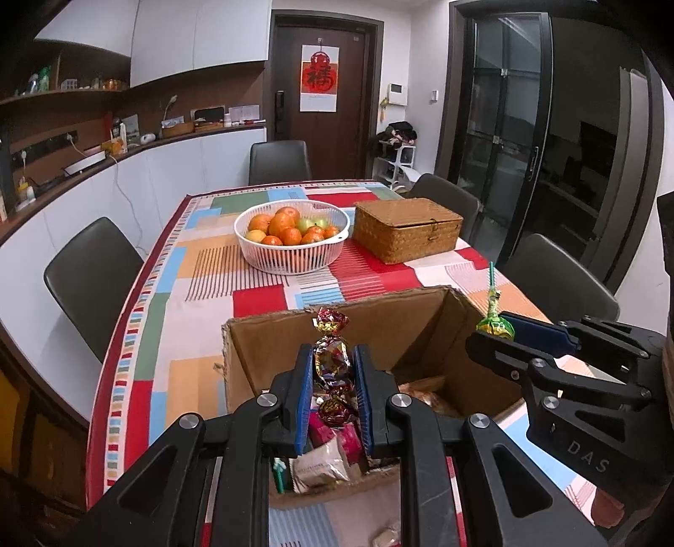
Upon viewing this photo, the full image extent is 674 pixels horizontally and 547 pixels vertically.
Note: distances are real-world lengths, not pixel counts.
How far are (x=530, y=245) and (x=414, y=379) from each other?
1.865 ft

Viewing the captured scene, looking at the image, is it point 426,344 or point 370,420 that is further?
point 426,344

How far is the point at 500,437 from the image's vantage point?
5.6 centimetres

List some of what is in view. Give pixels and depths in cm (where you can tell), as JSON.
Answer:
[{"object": "open cardboard box", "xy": [295, 337]}, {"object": "closed wicker box", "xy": [407, 229], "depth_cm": 52.5}, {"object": "lollipop", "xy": [495, 324], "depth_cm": 13.2}, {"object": "patchwork tablecloth", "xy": [190, 316], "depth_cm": 40.7}]

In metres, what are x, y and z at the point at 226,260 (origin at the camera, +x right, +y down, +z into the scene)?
(-0.245, -0.058, 0.552)

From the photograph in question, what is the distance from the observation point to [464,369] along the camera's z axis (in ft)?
0.834

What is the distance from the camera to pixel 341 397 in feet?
0.354

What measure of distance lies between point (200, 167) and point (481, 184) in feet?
6.560

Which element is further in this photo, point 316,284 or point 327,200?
point 327,200

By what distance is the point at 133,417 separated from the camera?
0.795ft

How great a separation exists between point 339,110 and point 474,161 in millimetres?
1291

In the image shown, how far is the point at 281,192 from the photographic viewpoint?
953mm

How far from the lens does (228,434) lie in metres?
0.066

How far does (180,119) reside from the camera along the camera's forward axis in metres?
1.442

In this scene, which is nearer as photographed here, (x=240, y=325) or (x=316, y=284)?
(x=240, y=325)

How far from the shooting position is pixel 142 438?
22.3 centimetres

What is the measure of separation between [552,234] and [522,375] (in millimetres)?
1655

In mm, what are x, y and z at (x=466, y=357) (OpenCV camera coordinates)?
(145, 79, 250)
